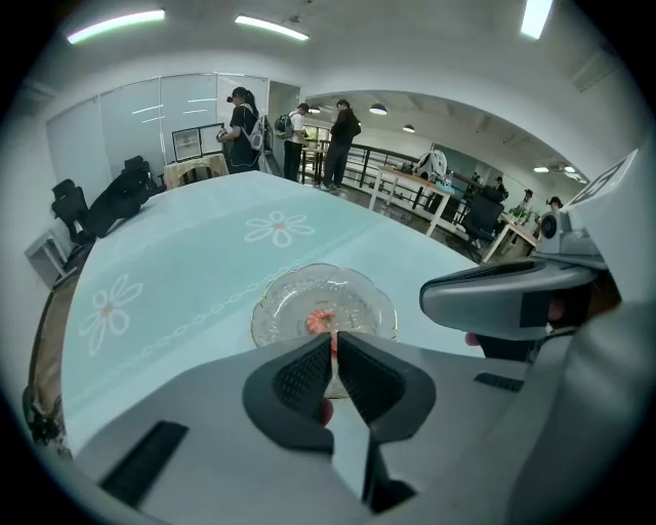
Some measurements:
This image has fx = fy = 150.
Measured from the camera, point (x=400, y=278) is 253 millimeters away.
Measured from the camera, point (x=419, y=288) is 240 millimeters away.
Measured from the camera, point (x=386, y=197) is 2822 millimeters away.
